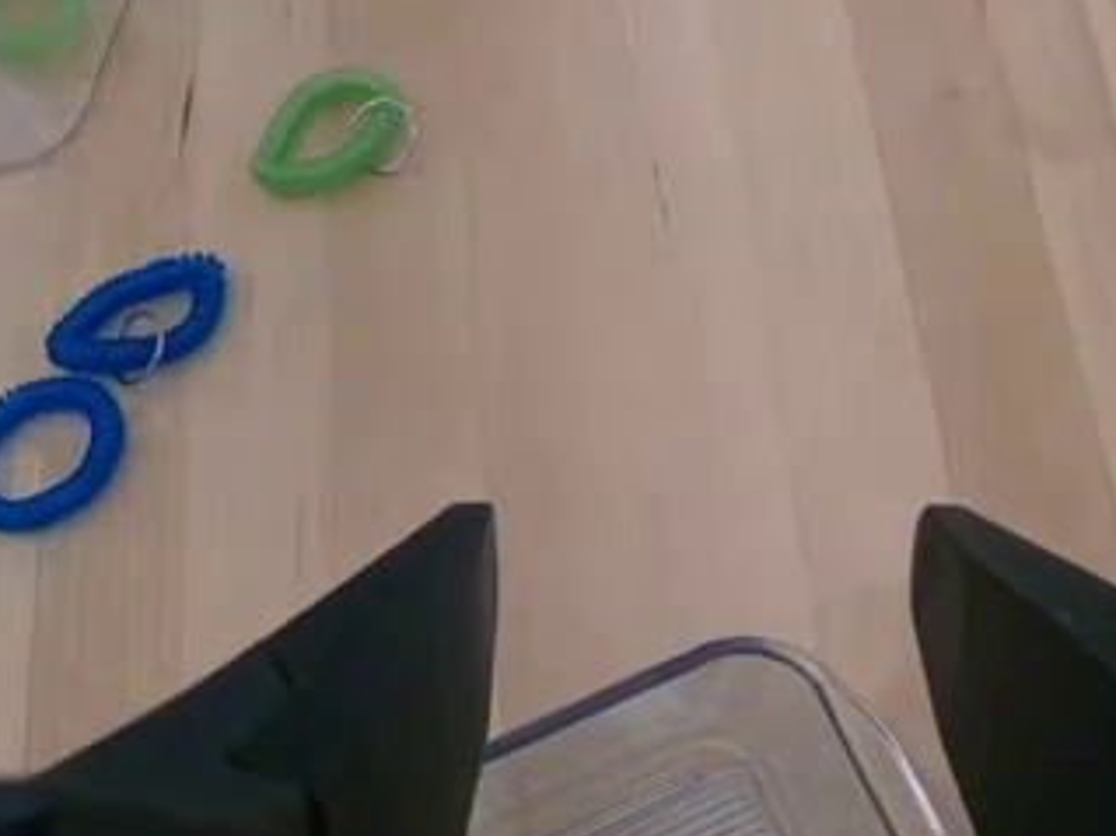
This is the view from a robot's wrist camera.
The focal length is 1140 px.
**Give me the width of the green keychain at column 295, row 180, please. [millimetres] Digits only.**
55

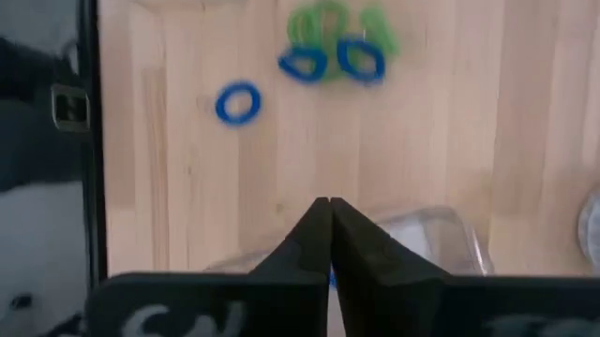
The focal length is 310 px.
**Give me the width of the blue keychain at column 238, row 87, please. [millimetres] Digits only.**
55

